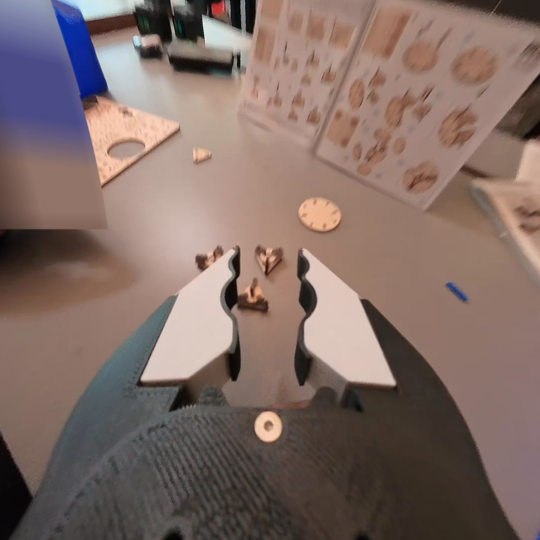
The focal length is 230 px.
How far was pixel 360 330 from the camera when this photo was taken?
0.257 ft

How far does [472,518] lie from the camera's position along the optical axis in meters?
0.039

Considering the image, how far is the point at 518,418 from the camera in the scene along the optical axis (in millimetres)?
185

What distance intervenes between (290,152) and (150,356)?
0.367 m

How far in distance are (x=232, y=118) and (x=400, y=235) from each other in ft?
1.124

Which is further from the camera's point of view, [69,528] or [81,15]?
[81,15]

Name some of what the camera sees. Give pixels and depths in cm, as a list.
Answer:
- grey table [175,219]: 27.5 cm
- open instruction booklet [394,102]: 27.6 cm
- wooden triangle [202,154]: 33.8 cm
- wooden disc [319,215]: 28.9 cm
- cut-out wooden sheet [131,131]: 35.7 cm

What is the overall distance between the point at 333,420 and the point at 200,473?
29mm

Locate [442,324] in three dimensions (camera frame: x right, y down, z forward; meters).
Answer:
(0.171, 0.054, 0.224)

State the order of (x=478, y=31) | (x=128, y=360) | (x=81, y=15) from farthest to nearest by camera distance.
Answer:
(x=81, y=15) → (x=478, y=31) → (x=128, y=360)

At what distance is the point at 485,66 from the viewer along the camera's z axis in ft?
0.741

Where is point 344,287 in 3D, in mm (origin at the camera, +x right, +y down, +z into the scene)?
(33, 8, 100)

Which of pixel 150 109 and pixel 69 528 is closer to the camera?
pixel 69 528

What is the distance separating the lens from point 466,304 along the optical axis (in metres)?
0.237

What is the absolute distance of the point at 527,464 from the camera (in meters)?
0.170

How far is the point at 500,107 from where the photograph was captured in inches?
9.11

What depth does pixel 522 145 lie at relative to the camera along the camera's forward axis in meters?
0.405

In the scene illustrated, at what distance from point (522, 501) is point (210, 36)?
959mm
